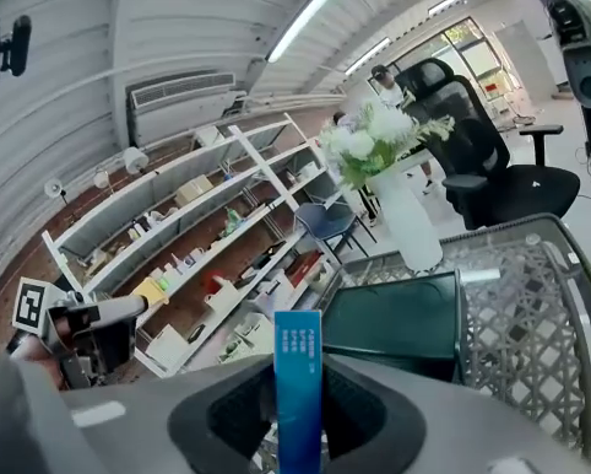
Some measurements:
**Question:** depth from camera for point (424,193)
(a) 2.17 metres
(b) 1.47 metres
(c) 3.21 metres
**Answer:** a

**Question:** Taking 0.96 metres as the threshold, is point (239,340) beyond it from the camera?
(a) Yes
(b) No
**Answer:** a

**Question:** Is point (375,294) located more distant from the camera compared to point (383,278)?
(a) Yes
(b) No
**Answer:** b

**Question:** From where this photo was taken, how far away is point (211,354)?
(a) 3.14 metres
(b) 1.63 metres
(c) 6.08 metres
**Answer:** b

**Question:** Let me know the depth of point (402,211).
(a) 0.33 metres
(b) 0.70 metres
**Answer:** a

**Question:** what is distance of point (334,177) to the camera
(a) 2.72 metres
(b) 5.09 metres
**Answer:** a

